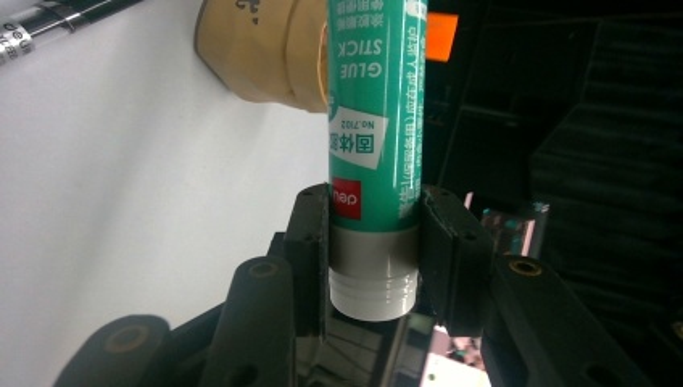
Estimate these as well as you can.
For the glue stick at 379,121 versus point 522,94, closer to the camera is the glue stick at 379,121.
